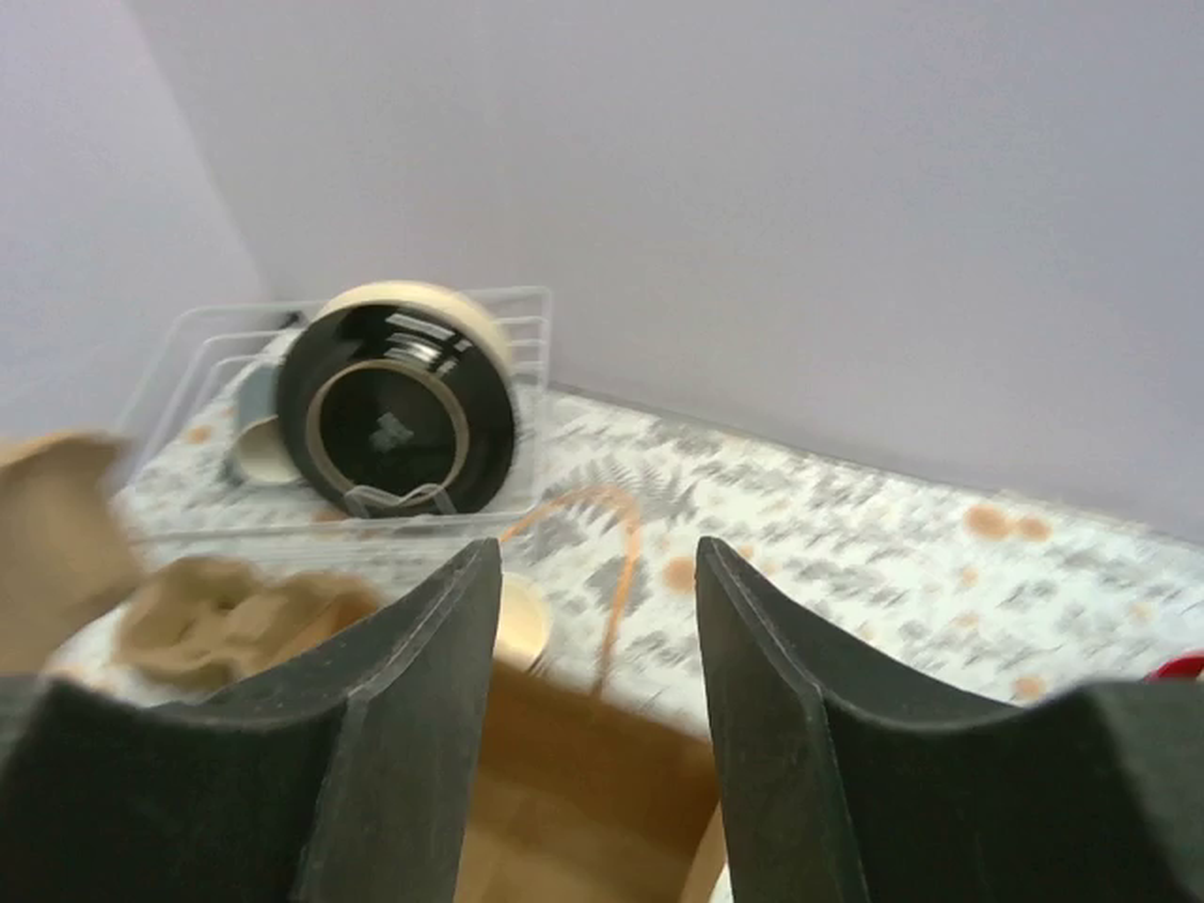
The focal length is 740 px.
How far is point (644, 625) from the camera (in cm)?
64.5
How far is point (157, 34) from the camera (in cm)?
73.1
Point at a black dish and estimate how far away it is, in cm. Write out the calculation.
Pixel: (396, 405)
Edges: (277, 408), (512, 408)
Apparent size = 512 - 277 = 235 px
Actual size ≈ 20.7 cm
Depth = focal length · actual size / apparent size = 740 · 20.7 / 235 = 65.2 cm
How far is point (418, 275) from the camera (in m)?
0.840
